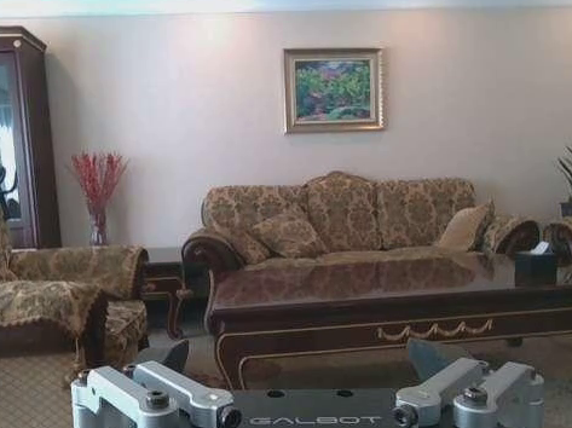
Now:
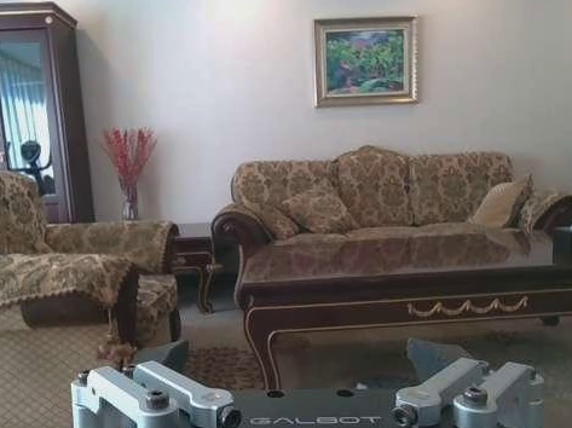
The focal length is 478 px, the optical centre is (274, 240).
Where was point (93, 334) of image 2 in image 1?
[59, 363]
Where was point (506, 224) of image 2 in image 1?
[470, 248]
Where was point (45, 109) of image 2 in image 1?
[11, 132]
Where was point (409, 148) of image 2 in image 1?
[376, 174]
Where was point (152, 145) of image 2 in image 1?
[122, 170]
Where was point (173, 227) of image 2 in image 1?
[143, 253]
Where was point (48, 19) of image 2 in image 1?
[17, 43]
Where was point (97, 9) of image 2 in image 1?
[67, 33]
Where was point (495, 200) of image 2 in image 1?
[459, 224]
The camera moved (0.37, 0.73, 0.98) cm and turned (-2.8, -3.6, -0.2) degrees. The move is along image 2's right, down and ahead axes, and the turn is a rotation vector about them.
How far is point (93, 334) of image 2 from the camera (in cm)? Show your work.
Match in image 1: (59, 363)
Lens distortion: small
With the camera's turn undone = (59, 363) rotated by (2.8, 3.6, 0.2) degrees = (96, 335)
Shift in x = 96 - 93 = 3 px, too small to triangulate
Estimated depth ≈ 152.7 cm
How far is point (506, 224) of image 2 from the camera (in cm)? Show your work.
Match in image 1: (470, 248)
Lens distortion: small
With the camera's turn undone = (470, 248) rotated by (2.8, 3.6, 0.2) degrees = (506, 225)
Shift in y = 225 - 224 = 1 px, too small to triangulate
Estimated depth ≈ 303.9 cm
